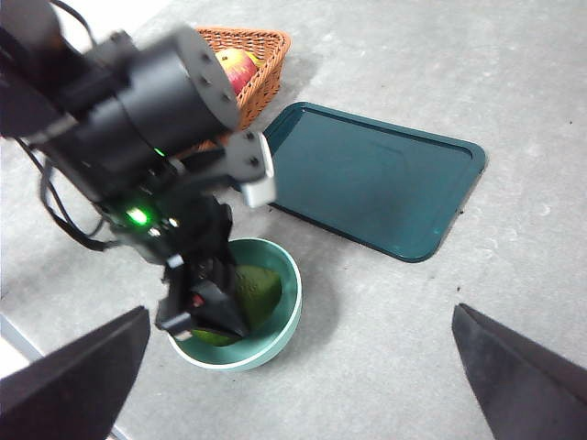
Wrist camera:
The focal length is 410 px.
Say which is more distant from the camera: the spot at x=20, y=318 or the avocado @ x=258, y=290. the spot at x=20, y=318
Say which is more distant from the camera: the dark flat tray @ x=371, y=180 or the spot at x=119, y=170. the dark flat tray @ x=371, y=180
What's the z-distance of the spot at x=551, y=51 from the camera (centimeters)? 52.2 centimeters
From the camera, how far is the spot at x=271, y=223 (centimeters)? 46.1 centimeters
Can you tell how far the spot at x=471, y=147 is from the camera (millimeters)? 448 millimeters
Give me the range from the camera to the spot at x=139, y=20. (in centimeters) 85.0 centimeters
